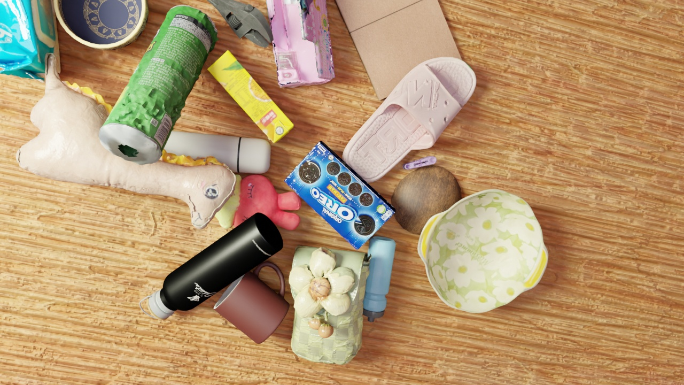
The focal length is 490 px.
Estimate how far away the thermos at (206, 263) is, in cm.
69.3
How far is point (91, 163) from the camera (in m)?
0.597
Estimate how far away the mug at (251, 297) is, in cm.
72.1
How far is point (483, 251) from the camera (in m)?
0.714
